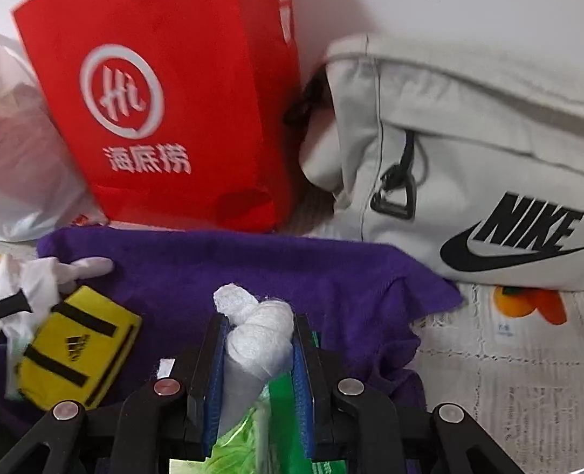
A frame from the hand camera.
Report the depth value at the point at <380, 297>. -> About 22.6 cm.
depth from camera for the point at <212, 419> -> Looks like 7.0 cm.
Give an estimate of the distance between the point at <227, 89> and the point at <212, 419>. -> It's about 20.2 cm.
Say which is nearer to the lens: the point at <313, 447> or the point at <310, 62>. -> The point at <313, 447> is nearer the lens.
Quick one: depth of the point at <368, 158>? -> Roughly 24.0 cm from the viewpoint.
From the camera, how far is the point at <227, 89>? -> 20.9 cm or so.
Can you tell how far the point at <320, 180> is from the camera? -> Roughly 27.2 cm.
